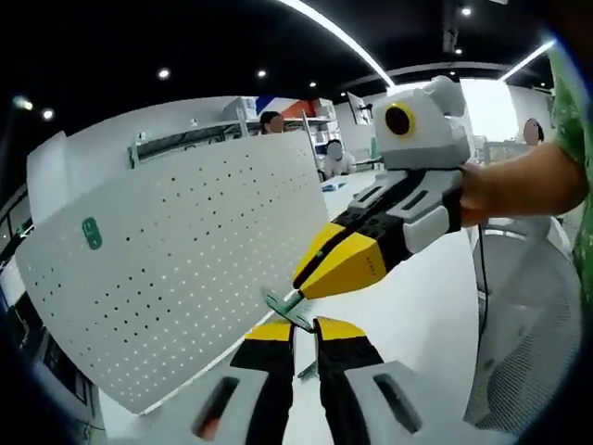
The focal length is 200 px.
From the lens, the white table seen at <416, 314> is about two hundred ninety-one millimetres away.
Between the spot at pixel <283, 248> and the white pegboard seen at <185, 268>, the object deeper in the scene is the spot at pixel <283, 248>.
The real-world distance between the white pegboard seen at <185, 268> and the white table seen at <416, 314> is approximately four hundred eleven millimetres.
